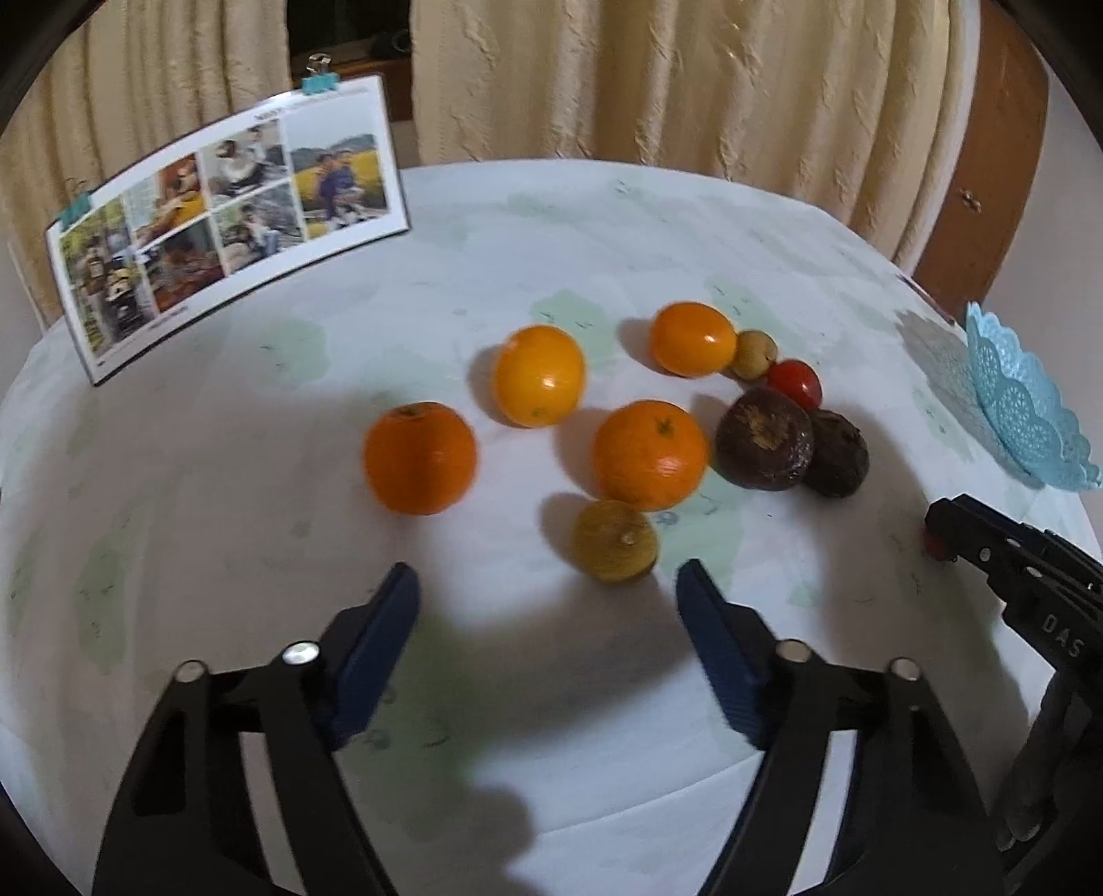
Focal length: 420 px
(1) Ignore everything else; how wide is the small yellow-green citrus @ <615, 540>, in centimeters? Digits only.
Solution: 2.8
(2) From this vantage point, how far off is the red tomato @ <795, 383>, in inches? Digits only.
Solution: 6.7
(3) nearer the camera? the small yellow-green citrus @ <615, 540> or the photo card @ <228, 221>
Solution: small yellow-green citrus
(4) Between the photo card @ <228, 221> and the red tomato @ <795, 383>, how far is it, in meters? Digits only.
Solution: 0.369
